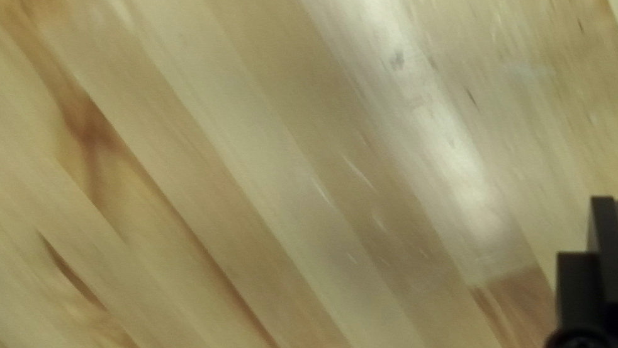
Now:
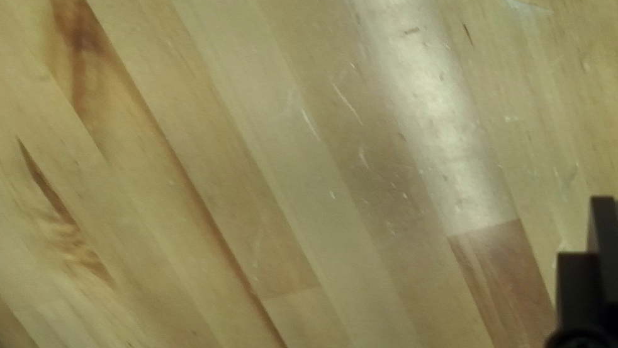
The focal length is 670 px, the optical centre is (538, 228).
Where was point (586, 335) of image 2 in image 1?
on the gripper
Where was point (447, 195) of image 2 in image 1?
[466, 249]
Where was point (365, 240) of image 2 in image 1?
[389, 298]
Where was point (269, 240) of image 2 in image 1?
[295, 306]
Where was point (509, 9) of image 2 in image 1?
[510, 69]
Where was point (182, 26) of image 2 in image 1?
[188, 113]
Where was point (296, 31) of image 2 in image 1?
[301, 109]
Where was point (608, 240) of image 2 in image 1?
on the gripper
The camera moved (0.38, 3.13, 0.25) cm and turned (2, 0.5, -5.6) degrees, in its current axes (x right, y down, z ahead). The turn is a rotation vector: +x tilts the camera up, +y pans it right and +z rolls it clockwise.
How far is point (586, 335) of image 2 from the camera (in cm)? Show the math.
Same point in image 1: it moves with the camera, so can't triangulate
Depth: about 10.6 cm
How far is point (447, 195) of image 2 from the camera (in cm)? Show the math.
Same point in image 1: (466, 249)
Lens distortion: small
With the camera's turn undone = (466, 249) rotated by (-2, -0.5, 5.6) degrees = (457, 265)
Parallax in y = 265 - 195 = 70 px
Pixels from centre = 265 - 228 = 37 px
Depth = (focal length * move down - pixels from centre * move ahead) / parallax = (670 * 3.13 - 37 * 0.25) / 70 = (2097.1 - 9.25) / 70 = 2087.85 / 70 = 29.8 cm
